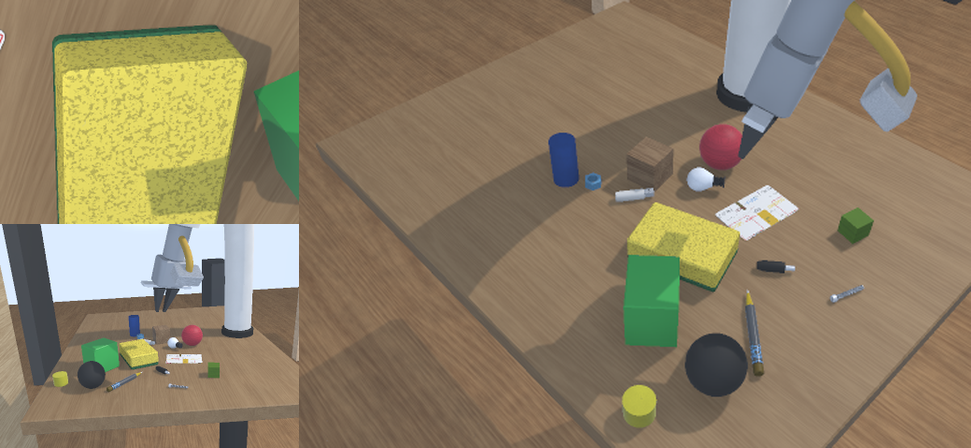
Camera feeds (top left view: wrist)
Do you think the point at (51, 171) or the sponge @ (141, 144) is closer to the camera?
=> the sponge @ (141, 144)
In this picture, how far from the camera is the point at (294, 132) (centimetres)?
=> 23.5 centimetres
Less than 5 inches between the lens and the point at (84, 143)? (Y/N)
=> N
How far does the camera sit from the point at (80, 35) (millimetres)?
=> 226 millimetres
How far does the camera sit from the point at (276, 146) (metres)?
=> 0.269 metres
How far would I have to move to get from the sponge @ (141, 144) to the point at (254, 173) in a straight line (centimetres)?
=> 9.0 centimetres
